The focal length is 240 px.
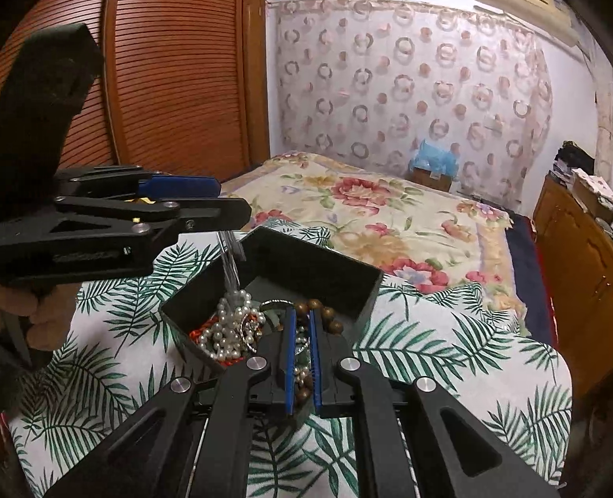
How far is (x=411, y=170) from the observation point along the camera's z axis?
1.681 meters

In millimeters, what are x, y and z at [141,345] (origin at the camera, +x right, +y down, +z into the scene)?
(-162, 94, 185)

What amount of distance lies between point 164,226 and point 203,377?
14.3cm

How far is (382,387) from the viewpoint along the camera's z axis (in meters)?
0.065

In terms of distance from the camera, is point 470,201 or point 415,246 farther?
point 470,201

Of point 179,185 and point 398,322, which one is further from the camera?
point 398,322

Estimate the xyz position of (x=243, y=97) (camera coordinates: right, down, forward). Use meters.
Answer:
(-0.326, -0.802, 1.081)

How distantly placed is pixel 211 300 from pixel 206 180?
0.344 ft

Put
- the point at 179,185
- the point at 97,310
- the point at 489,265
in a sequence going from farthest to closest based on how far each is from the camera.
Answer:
the point at 489,265 → the point at 97,310 → the point at 179,185

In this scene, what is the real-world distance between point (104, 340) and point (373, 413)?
0.275 metres

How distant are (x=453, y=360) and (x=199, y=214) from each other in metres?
0.223

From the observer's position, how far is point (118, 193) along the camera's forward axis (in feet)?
0.397

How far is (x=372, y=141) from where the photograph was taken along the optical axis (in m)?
1.812

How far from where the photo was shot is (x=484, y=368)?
0.515 ft

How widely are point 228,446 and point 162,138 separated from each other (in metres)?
1.051

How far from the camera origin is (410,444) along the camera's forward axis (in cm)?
5.3

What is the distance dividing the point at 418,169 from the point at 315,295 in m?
1.713

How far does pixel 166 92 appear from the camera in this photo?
69.8cm

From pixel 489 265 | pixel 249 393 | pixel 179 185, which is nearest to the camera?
pixel 249 393

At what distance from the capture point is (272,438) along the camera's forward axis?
0.132m

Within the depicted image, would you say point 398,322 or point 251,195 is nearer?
point 398,322

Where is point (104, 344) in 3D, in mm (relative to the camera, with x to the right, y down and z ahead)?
(-216, 101, 178)

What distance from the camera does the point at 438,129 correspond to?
1504mm
